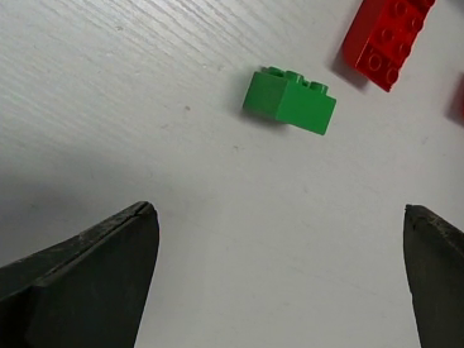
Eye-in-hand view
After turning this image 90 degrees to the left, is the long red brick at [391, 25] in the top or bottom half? top
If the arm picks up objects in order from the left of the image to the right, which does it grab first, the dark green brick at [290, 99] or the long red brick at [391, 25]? the dark green brick
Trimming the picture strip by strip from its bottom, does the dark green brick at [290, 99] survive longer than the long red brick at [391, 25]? no
